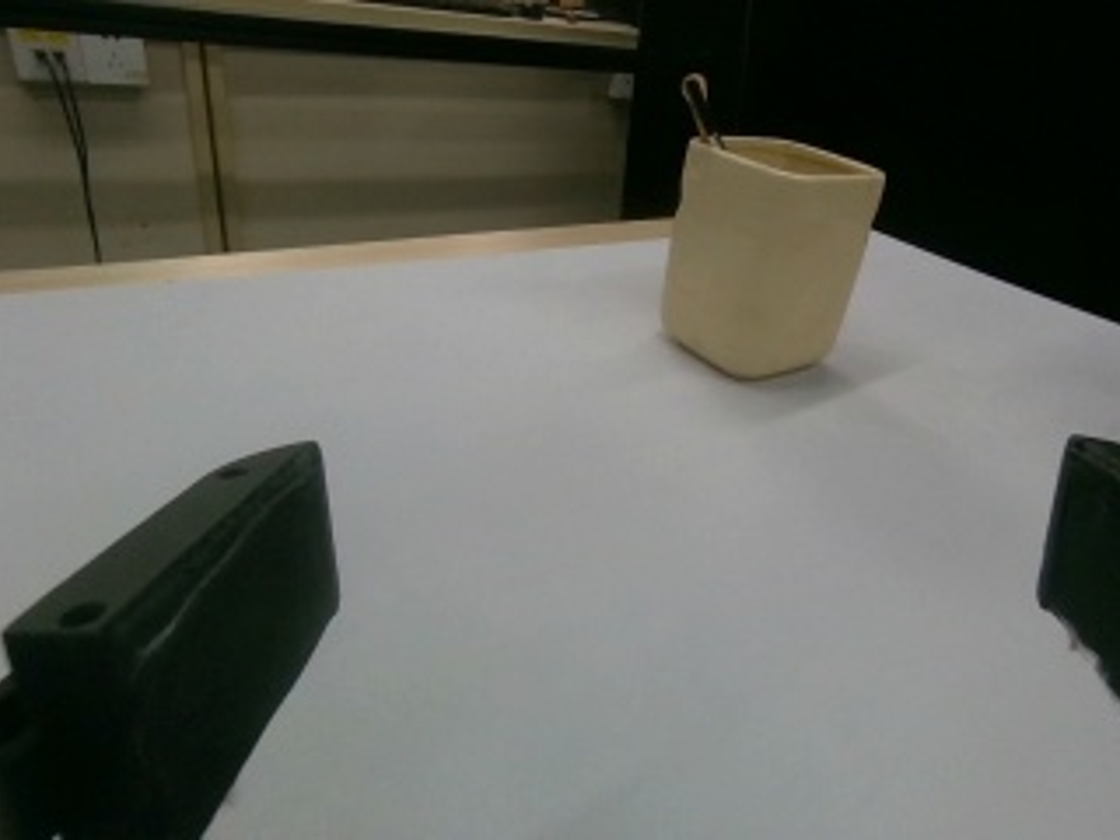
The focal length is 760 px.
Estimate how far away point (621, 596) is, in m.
0.25
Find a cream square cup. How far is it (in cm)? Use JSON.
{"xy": [778, 201], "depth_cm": 35.5}
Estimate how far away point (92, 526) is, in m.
0.24
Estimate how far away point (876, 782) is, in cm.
20.5
